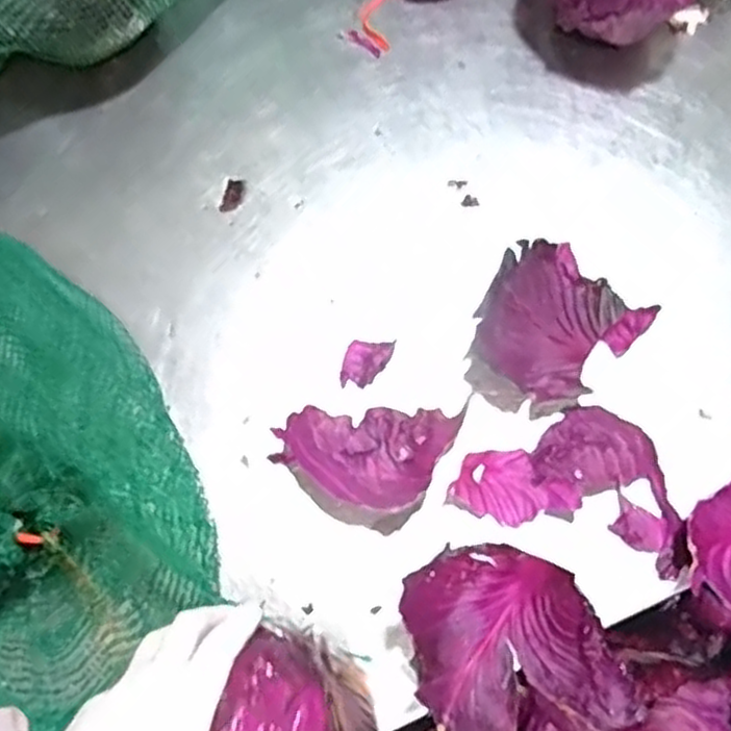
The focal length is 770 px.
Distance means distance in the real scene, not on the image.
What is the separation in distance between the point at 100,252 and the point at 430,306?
0.267m

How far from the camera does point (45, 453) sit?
1.622ft

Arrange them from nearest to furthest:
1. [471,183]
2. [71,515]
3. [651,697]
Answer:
[71,515], [471,183], [651,697]

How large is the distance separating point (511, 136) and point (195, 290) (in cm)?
29.1

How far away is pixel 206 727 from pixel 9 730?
0.091 metres

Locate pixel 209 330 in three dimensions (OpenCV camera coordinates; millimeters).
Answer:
(-119, -27, 585)

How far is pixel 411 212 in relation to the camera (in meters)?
0.622

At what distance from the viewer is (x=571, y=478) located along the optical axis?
1.731 feet

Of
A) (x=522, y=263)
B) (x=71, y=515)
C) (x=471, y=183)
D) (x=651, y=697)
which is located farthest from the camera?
(x=651, y=697)

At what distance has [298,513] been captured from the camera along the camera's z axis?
0.537 m

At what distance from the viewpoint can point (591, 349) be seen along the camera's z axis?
56.7 cm

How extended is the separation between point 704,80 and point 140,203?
0.488m

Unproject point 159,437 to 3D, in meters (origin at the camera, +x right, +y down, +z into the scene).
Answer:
(-0.133, 0.047, 0.497)

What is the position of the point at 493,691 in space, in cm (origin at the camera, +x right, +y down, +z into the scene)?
(8.1, 20.8, 48.9)

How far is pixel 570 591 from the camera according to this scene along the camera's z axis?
1.587ft

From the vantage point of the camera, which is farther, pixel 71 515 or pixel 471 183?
pixel 471 183

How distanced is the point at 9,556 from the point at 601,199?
1.647 feet

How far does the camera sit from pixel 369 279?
0.602 metres

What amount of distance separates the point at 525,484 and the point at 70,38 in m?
0.492

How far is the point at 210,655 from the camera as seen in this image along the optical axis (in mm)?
402

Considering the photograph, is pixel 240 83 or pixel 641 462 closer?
pixel 641 462

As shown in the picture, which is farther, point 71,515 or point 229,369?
point 229,369

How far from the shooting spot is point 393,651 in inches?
19.83
